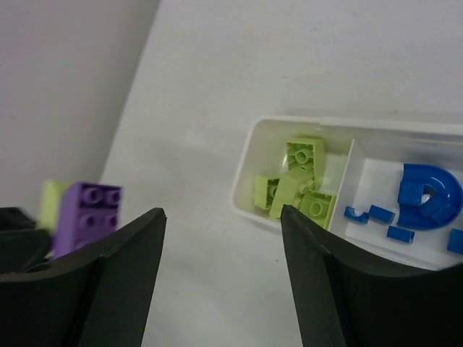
(1) After a top-bottom mirror of this image, would the tiny blue brick at (404, 235) sit in the left or right half? Format: JSON
Solution: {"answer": "right"}
(2) With the camera turned upside down around its lens axis, which side of the tiny blue brick at (404, 235) would the purple lego at (89, 210) be on, left or right? Format: JSON
Solution: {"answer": "right"}
(3) If this photo were flipped horizontally, would the purple lego at (89, 210) appear on the right or left side of the gripper? Format: JSON
Solution: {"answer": "right"}
